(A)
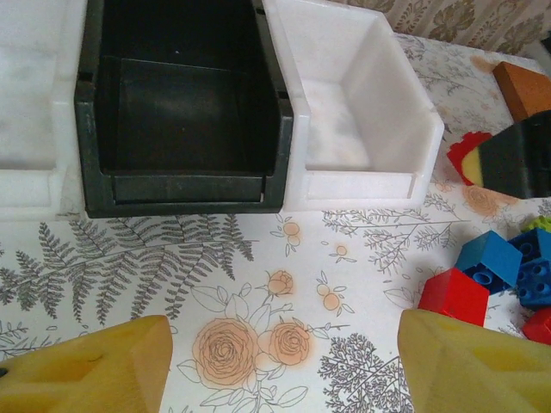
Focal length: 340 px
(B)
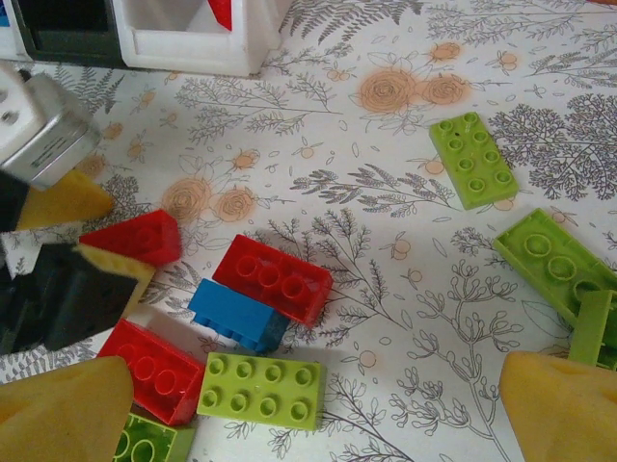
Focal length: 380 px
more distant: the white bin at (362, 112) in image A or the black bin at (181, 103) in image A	the white bin
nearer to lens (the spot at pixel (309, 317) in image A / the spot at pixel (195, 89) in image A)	the spot at pixel (309, 317) in image A
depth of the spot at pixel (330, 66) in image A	34.3 cm
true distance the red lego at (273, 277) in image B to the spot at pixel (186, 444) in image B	10.0 cm
